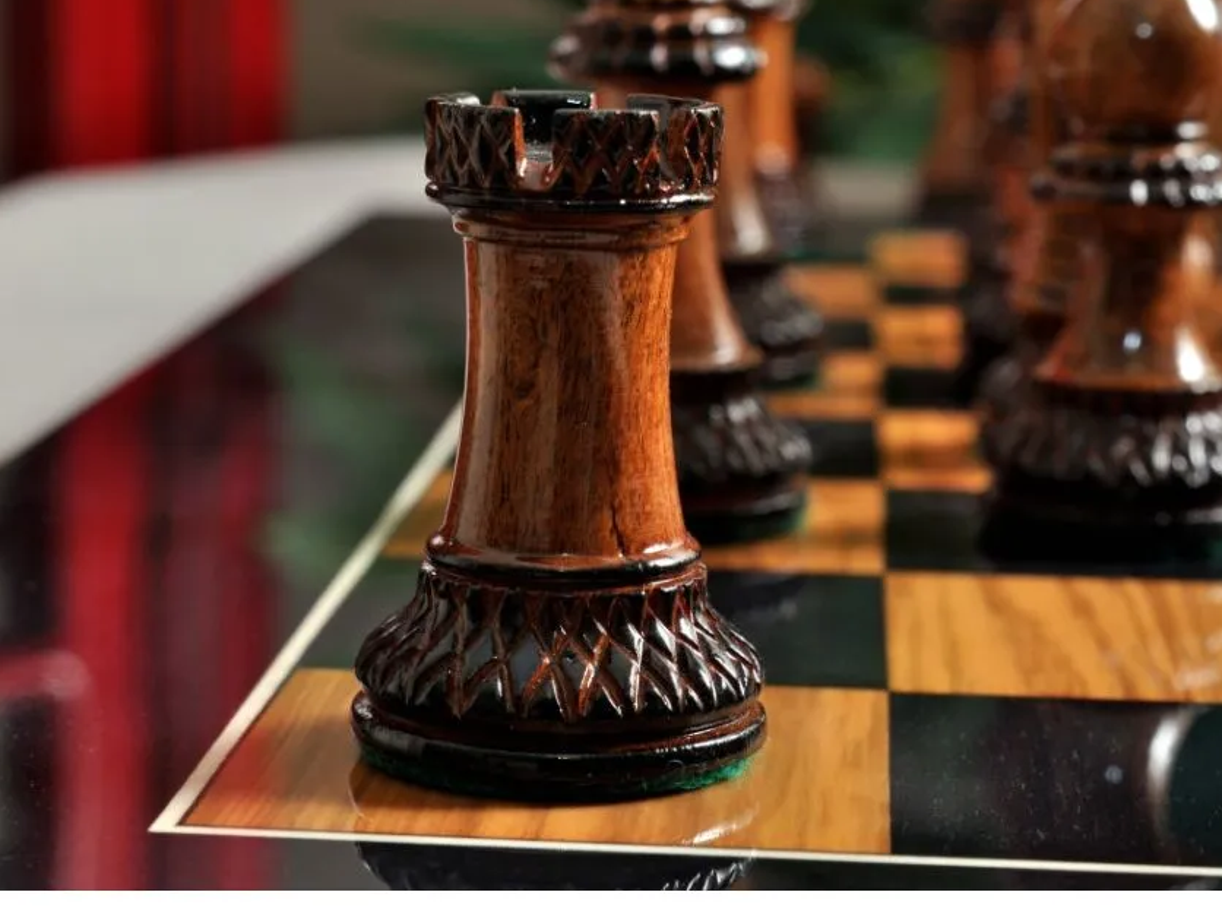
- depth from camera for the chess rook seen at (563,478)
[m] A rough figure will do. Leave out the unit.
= 0.34
